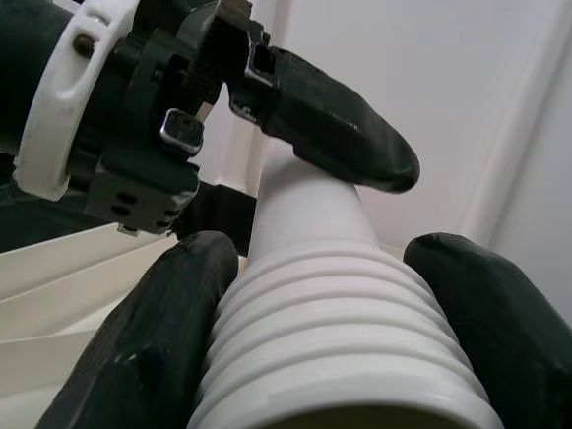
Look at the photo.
Point [24, 23] is at a depth of 10.4cm.
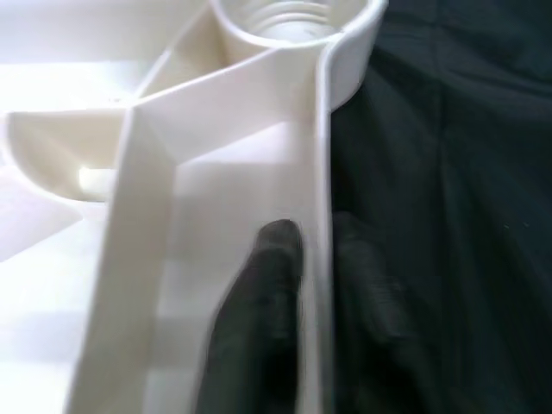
Point [304, 24] is at a depth of 16.0cm.
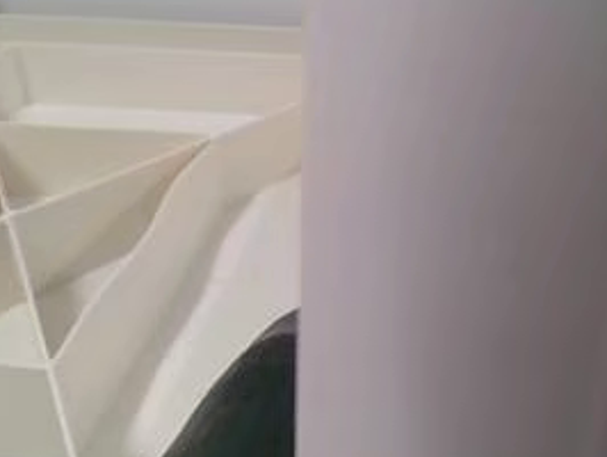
Point [28, 311] is at a depth of 32.3cm.
